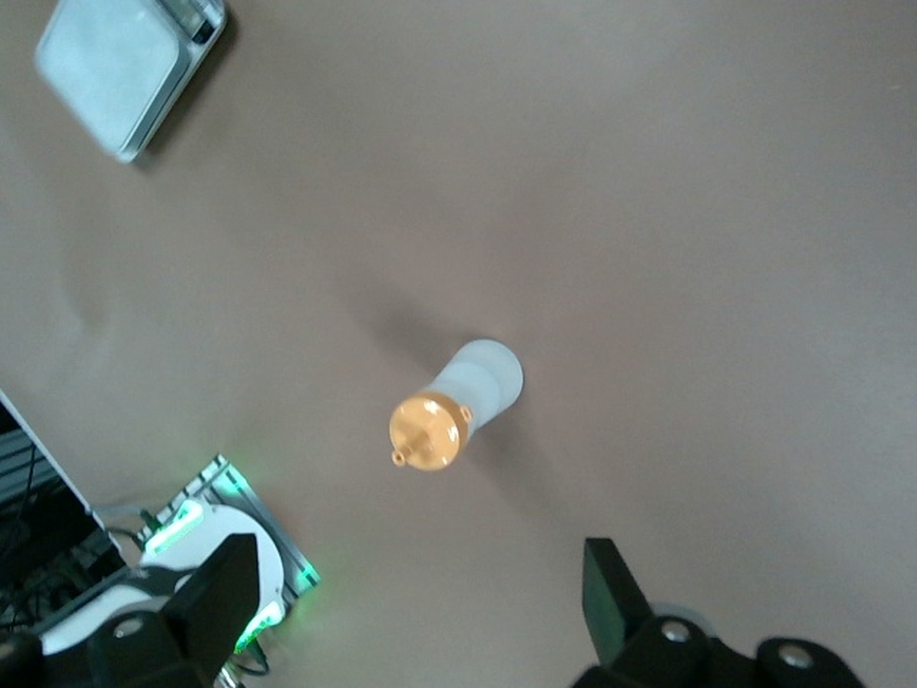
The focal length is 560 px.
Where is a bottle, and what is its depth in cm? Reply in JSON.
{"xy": [456, 410], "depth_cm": 38.8}
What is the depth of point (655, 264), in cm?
45.9
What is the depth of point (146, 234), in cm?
62.9
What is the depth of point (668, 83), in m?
0.43
